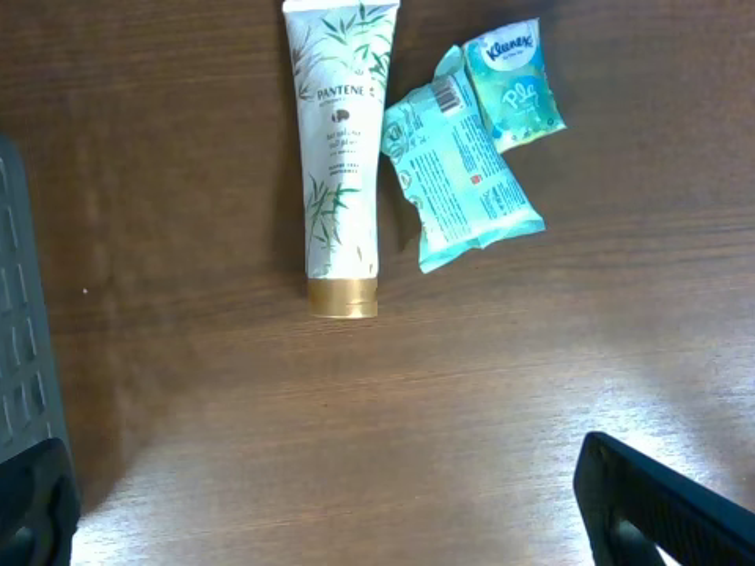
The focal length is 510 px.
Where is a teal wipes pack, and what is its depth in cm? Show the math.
Position in the image: (461, 189)
Edge pixels: (424, 87), (483, 248)
Span in pixels = sqrt((483 - 424)**2 + (248 - 87)**2) = 171 px
True span ~ 11.1 cm
Distance from the camera = focal length * true span / span in pixels = 510 * 11.1 / 171 = 33.1 cm
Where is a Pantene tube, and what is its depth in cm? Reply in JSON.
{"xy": [338, 29], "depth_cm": 32.8}
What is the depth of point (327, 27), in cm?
32.9
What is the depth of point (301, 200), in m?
0.367
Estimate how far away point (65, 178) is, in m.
0.364
